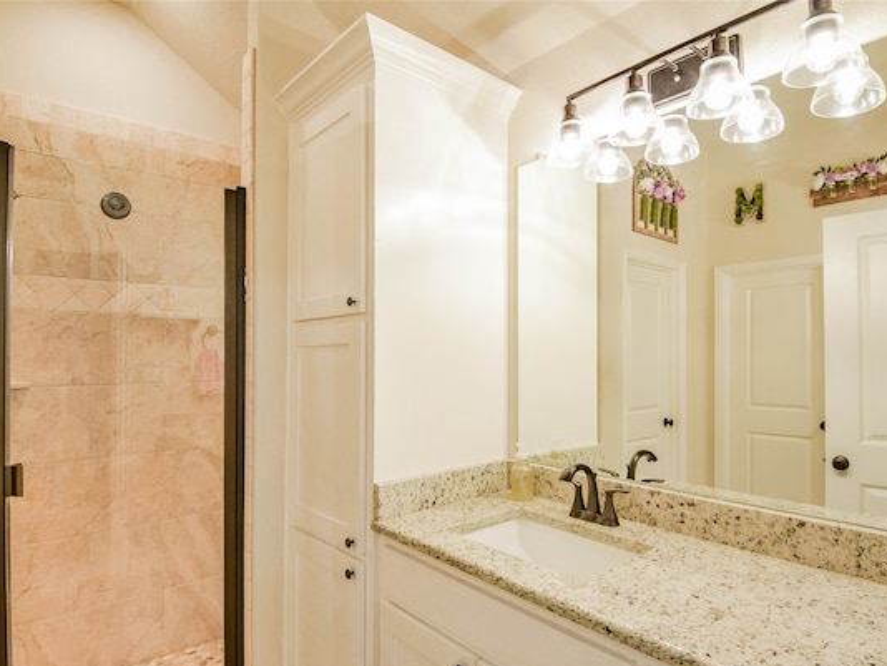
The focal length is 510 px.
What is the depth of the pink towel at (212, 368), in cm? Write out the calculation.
Edge pixels: (210, 346), (210, 395)
True span ≈ 23.3 cm
Span in the image = 395 - 346 = 49 px
Depth = focal length · true span / span in the image = 510 · 23.3 / 49 = 242.5 cm
